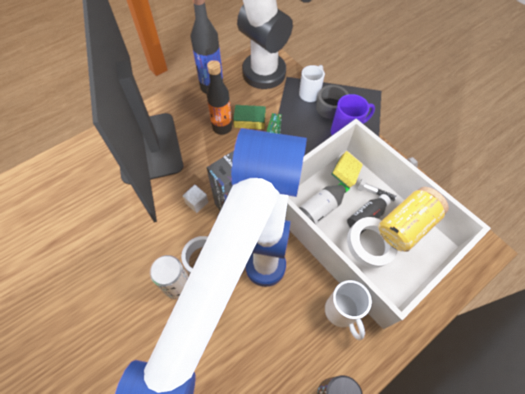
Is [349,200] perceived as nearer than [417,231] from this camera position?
No

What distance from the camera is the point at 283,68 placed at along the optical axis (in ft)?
3.751

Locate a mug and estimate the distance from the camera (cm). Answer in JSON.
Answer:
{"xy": [351, 109], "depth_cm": 103.4}

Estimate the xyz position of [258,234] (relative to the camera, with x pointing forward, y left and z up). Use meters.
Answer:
(0.437, 0.004, -0.045)

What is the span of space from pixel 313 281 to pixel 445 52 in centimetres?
211.9

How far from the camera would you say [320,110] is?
3.561ft

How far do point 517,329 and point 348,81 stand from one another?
1732 millimetres

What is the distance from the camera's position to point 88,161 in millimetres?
1011

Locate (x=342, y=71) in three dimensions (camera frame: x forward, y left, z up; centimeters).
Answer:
(223.0, -49.3, 77.6)

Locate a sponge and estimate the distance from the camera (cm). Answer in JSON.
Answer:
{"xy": [249, 116], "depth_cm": 104.7}

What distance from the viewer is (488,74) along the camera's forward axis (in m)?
2.228

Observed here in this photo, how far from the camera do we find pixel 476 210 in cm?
177.8

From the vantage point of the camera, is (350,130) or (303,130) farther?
(303,130)

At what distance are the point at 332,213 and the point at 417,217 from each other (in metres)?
0.225

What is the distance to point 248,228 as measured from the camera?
42.1 centimetres

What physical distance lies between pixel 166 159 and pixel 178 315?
64.8 centimetres

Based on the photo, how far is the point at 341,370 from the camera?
76.5cm

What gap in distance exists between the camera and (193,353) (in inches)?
16.85
